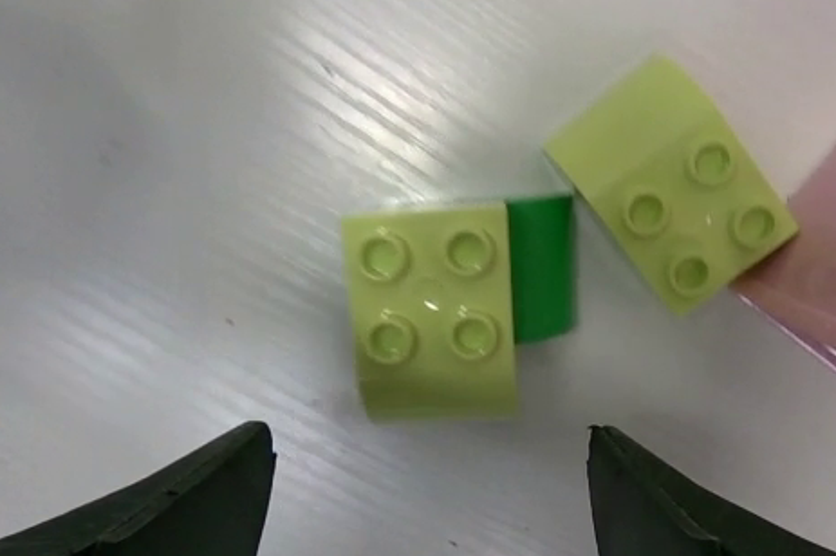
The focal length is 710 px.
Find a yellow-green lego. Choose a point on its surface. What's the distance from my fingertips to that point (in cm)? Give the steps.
Where the fingertips would meet: at (426, 441), depth ≈ 14.9 cm
Yellow-green lego: at (652, 156), depth ≈ 14.3 cm
Ahead = object depth − fingertip depth = 14.3 − 14.9 = -0.6 cm
Right of the fingertips ≈ 4.6 cm
Down from the fingertips ≈ -5.8 cm
Total distance = √(ahead² + right² + down²) = √((-0.6)² + 4.6² + (-5.8)²) = 7.4 cm
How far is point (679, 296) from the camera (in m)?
0.150
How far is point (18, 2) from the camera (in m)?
0.161
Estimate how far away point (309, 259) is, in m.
0.172
